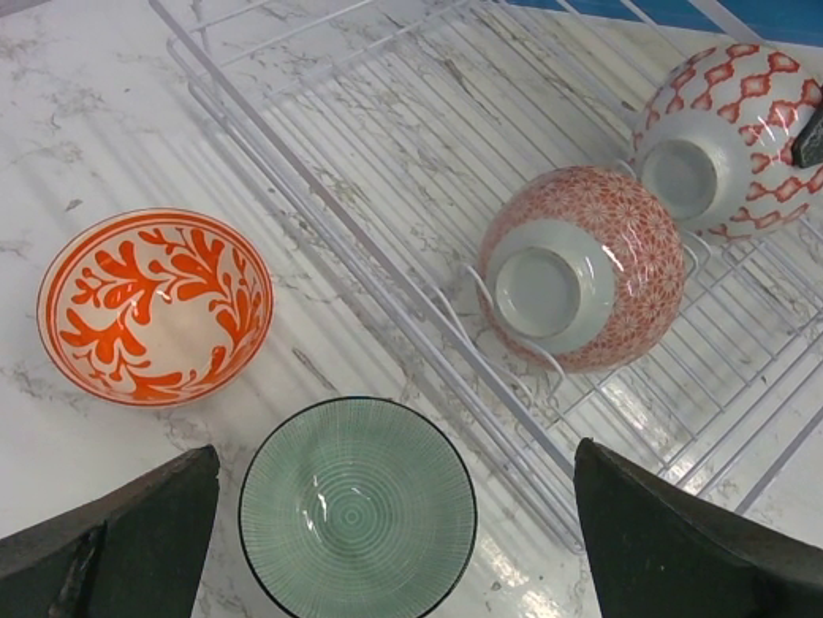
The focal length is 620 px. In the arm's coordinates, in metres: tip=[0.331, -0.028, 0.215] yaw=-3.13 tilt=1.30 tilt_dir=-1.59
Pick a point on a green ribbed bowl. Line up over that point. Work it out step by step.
Green ribbed bowl: pixel (358, 506)
Where the gripper would land: (358, 567)
Error right in the picture: about 0.000 m
Error up in the picture: about 0.032 m
Picture right, in the arm's axes = (cos(yaw), sin(yaw)) = (cos(-3.13), sin(-3.13)) = (-1.000, -0.012)
Picture up, in the arm's axes = (-sin(yaw), cos(yaw)) = (0.012, -1.000)
Move = error right * picture right + error up * picture up = 0.000 * (-1.000, -0.012) + 0.032 * (0.012, -1.000) = (0.000, -0.032) m
New position = tip + move = (0.331, -0.028) + (0.000, -0.032) = (0.331, -0.060) m
Length of the move = sqrt(0.000^2 + (-0.032)^2) = 0.032 m
Lined up before the move (within 0.02 m)? 0.032 >= 0.02, so no
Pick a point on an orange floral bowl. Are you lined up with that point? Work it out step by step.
Orange floral bowl: pixel (155, 301)
Where the gripper would land: (358, 567)
Error right in the picture: about -0.120 m
Error up in the picture: about 0.145 m
Picture right, in the arm's axes = (cos(yaw), sin(yaw)) = (cos(-3.13), sin(-3.13)) = (-1.000, -0.012)
Picture up, in the arm's axes = (-sin(yaw), cos(yaw)) = (0.012, -1.000)
Move = error right * picture right + error up * picture up = -0.120 * (-1.000, -0.012) + 0.145 * (0.012, -1.000) = (0.122, -0.144) m
New position = tip + move = (0.331, -0.028) + (0.122, -0.144) = (0.453, -0.172) m
Length of the move = sqrt(0.122^2 + (-0.144)^2) = 0.189 m
Lined up (within 0.02 m)? 0.189 >= 0.02, so no
